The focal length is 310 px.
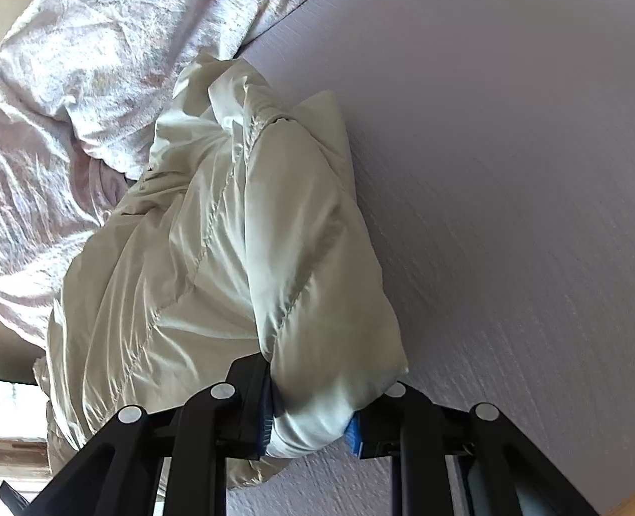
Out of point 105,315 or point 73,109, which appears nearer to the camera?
point 105,315

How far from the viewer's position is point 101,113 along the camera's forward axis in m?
0.27

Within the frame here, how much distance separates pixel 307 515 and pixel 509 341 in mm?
118

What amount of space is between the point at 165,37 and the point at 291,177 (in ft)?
0.91

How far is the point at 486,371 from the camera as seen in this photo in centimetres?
9.9

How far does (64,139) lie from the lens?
0.28 m

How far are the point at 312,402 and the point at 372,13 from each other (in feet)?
0.86

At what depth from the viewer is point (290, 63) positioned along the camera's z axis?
22.4cm

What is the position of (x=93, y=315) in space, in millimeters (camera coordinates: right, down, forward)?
(-149, 39, 162)

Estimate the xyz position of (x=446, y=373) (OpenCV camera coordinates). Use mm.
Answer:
(52, 46, 109)

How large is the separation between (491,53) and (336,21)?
5.47 inches

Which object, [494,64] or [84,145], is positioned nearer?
[494,64]

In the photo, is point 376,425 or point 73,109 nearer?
point 376,425

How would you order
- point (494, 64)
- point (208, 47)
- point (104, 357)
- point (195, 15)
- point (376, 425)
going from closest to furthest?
1. point (376, 425)
2. point (494, 64)
3. point (104, 357)
4. point (195, 15)
5. point (208, 47)

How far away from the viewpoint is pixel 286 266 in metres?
0.10

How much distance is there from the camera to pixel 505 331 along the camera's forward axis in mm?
100

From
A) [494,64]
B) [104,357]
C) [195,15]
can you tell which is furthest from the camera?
[195,15]

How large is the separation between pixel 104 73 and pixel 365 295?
1.191 feet

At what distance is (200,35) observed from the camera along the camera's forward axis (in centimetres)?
25.2

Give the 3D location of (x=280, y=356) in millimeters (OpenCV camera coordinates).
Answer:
(-11, 31, 93)

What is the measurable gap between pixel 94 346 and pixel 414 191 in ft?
0.69

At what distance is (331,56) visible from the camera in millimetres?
199

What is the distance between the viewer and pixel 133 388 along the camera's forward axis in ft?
0.46
